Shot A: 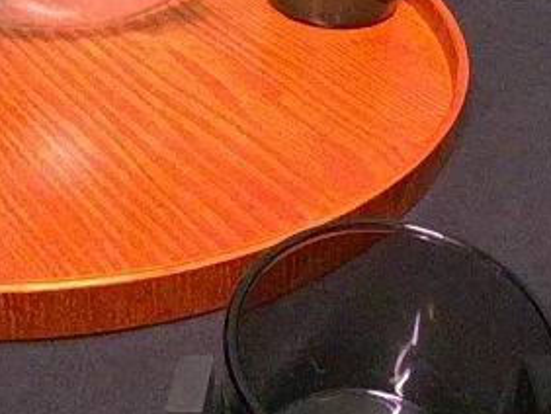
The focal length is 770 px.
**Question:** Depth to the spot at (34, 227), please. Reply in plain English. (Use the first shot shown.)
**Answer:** It's roughly 9.7 inches from the lens.

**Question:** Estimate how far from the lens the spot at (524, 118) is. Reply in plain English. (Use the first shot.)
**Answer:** Approximately 12.7 inches.

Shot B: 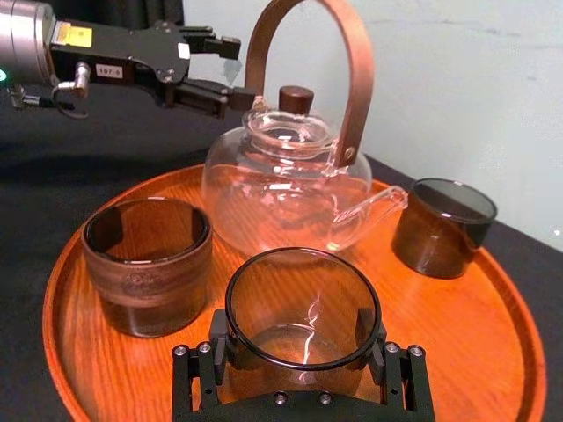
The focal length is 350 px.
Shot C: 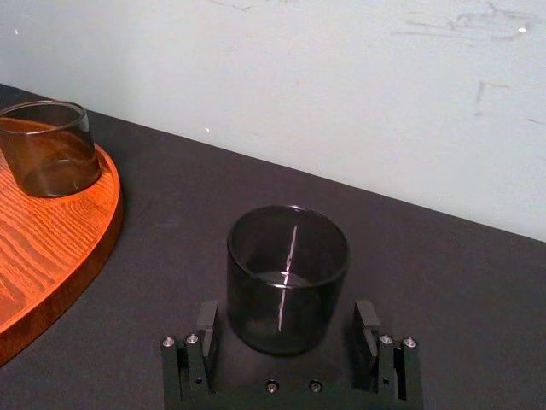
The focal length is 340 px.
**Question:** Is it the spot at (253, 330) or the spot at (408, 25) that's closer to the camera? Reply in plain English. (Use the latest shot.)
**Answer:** It's the spot at (253, 330).

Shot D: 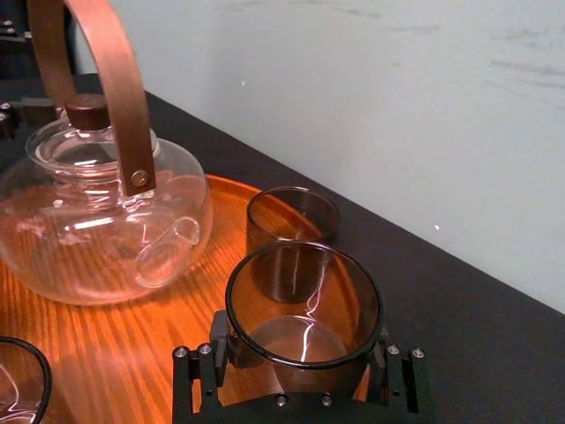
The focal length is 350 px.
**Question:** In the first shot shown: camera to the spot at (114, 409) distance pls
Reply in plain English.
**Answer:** Somewhere near 7.9 inches.

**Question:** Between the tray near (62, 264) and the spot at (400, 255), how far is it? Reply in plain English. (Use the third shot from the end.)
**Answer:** They're about 10.1 inches apart.

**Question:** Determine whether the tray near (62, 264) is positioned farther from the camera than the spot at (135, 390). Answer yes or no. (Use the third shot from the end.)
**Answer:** yes

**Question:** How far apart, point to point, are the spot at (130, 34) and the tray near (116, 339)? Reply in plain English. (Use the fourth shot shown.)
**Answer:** The distance is about 24.5 inches.

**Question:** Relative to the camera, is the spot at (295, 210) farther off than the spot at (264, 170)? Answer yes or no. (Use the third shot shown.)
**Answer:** no

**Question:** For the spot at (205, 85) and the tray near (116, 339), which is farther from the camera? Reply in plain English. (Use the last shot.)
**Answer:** It's the spot at (205, 85).

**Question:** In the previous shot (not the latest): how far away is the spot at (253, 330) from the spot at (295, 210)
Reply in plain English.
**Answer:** 3.0 inches

